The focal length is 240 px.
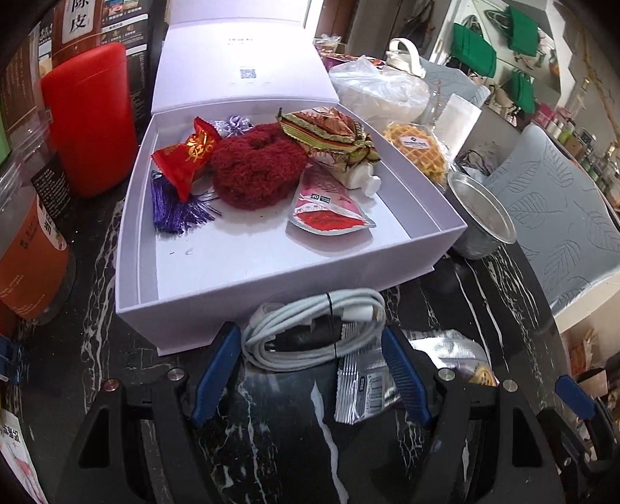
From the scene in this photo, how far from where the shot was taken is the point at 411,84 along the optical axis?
267 mm

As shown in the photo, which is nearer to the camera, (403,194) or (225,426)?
(225,426)

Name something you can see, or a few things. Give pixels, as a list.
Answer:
- red canister (89, 114)

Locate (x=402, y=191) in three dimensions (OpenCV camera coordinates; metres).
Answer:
(0.086, -0.057, 0.210)

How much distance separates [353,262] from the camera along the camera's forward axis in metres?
0.12

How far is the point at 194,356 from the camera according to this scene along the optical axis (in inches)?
4.72

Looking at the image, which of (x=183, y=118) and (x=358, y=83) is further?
(x=358, y=83)

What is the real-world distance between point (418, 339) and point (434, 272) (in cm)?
10.0

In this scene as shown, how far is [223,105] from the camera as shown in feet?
0.70

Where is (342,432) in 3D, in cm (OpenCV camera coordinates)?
(1.9, 10.3, 10.9)

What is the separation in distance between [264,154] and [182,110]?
12.9 centimetres

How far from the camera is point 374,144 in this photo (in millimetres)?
229

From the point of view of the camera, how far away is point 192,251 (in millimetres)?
159

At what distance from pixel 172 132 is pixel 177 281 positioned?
0.571 feet

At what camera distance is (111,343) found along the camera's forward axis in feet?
0.35

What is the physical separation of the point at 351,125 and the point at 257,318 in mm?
173

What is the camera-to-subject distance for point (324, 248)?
0.18m

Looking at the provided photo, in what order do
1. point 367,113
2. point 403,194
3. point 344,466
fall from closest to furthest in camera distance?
point 344,466
point 403,194
point 367,113
